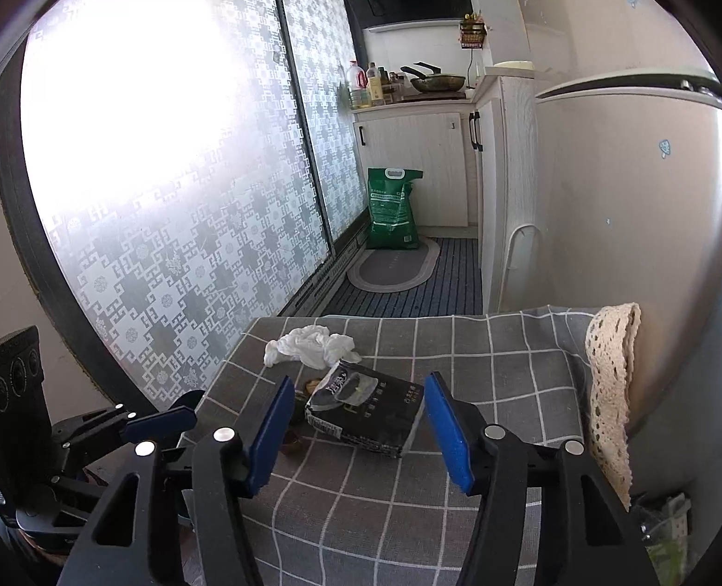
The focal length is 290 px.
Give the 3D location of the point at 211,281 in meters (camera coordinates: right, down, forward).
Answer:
(-0.352, -0.031, 0.609)

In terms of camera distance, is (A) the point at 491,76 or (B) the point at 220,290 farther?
(B) the point at 220,290

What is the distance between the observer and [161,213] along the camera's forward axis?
45.3cm

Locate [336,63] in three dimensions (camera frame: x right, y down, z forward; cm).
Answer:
(-11.8, -115.3, 108.6)

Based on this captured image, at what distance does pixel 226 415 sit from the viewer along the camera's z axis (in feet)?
0.634

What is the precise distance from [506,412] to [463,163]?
4.330 ft

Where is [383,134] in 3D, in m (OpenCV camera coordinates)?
(0.108, -0.781, 1.245)

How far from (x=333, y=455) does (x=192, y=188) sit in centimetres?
60.0

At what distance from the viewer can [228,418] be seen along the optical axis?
0.630 ft

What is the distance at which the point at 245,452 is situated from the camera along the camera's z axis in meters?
0.067

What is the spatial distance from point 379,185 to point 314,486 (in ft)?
4.552

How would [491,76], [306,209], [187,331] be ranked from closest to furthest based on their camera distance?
[491,76], [187,331], [306,209]

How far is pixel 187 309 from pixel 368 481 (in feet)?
1.820

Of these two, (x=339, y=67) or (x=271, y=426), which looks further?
(x=339, y=67)

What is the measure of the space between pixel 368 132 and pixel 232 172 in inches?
34.76

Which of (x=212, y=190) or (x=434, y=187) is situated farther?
(x=434, y=187)

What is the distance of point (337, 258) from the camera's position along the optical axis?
48.15 inches

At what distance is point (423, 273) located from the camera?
119.6 centimetres

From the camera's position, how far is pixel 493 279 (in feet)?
1.932

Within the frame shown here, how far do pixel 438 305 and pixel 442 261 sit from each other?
1.079 ft

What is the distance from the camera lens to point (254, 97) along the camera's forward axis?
632mm

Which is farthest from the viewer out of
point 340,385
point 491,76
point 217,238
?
point 217,238

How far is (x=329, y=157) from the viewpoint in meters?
1.147
